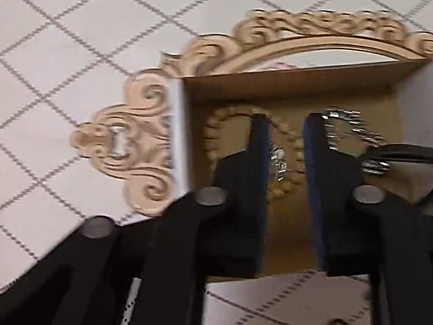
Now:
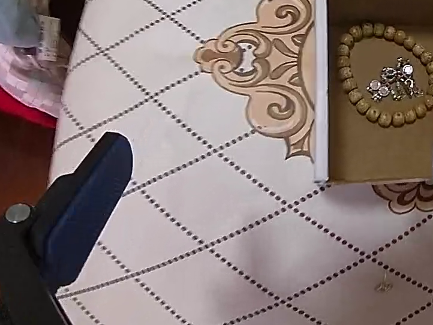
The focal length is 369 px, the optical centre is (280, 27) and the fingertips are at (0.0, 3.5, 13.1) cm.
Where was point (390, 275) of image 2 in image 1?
out of view
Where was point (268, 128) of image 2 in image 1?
[147, 209]
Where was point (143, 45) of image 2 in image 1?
[24, 129]
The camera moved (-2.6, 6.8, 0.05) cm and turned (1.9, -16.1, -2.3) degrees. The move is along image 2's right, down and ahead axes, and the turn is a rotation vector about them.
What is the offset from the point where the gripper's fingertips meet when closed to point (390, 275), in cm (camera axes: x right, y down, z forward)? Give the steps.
In image 1: out of view, so can't triangulate
Depth ≈ 19.3 cm
Right of the camera ≈ 7.2 cm
Down from the camera ≈ 16.2 cm
Offset = (right, down, depth) − fingertips = (7.2, 16.2, 19.3) − (0.0, 3.5, 13.1) = (7.2, 12.7, 6.2) cm
Between the fingers? no
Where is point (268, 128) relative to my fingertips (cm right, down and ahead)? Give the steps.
In image 1: (147, 209)
Lens distortion: too large to triangulate
Depth ≈ 24.4 cm
Right of the camera ≈ -0.8 cm
Down from the camera ≈ 6.9 cm
Offset = (right, down, depth) − fingertips = (-0.8, 6.9, 24.4) − (0.0, 3.5, 13.1) = (-0.8, 3.4, 11.3) cm
Between the fingers? no
